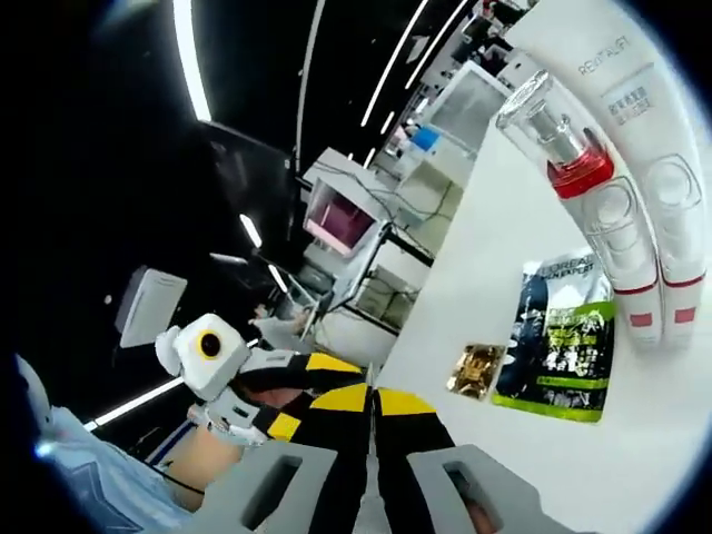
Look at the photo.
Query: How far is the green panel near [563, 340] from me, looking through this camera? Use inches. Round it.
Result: 6 in
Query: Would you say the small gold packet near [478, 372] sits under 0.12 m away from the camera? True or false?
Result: false
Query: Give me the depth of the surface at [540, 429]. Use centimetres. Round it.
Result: 12 cm
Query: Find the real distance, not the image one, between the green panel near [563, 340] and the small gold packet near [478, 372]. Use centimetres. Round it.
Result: 10 cm
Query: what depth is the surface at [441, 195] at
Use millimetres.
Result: 3093 mm
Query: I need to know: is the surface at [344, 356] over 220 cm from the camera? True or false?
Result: false
